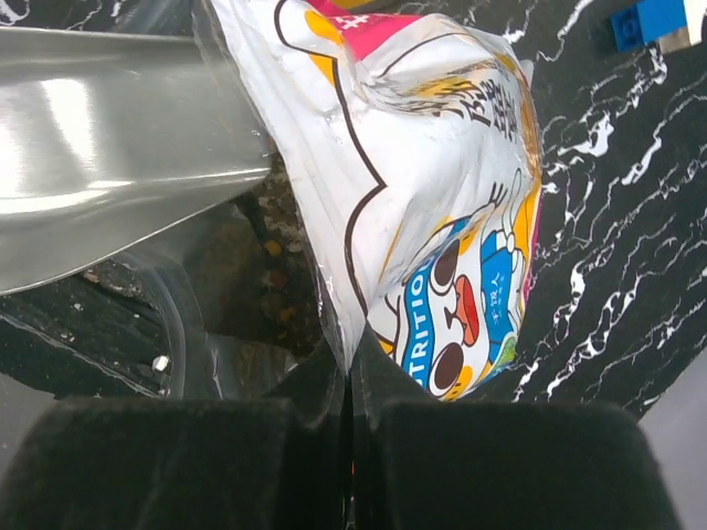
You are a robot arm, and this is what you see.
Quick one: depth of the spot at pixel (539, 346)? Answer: 452 millimetres
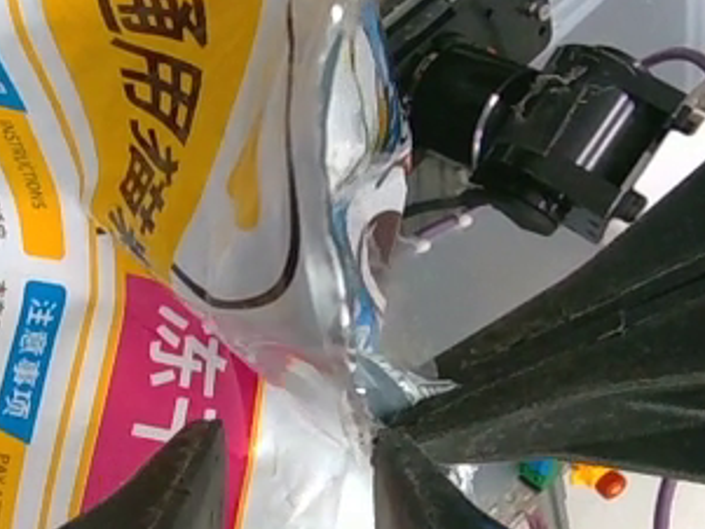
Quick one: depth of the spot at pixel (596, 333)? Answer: 133 millimetres
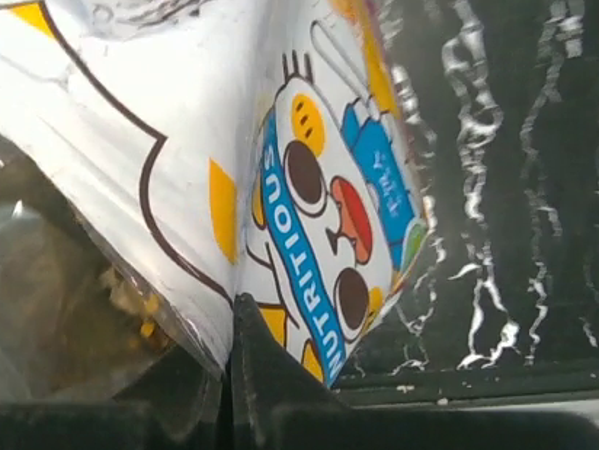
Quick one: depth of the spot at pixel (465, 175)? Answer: 433 millimetres
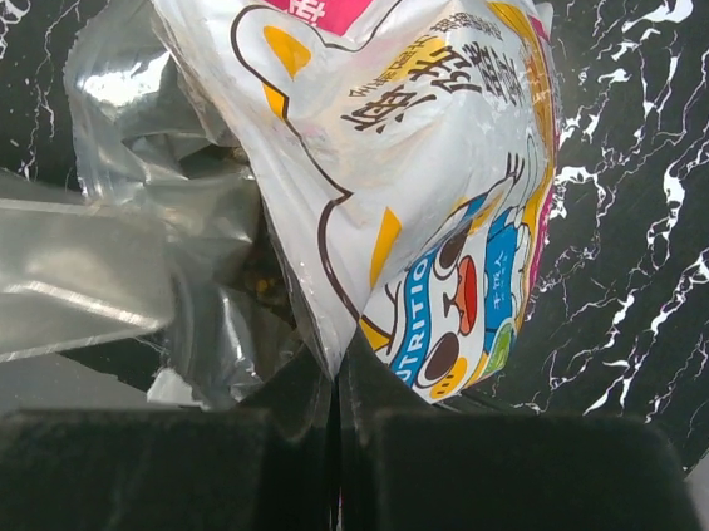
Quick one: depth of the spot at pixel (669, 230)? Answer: 410 millimetres
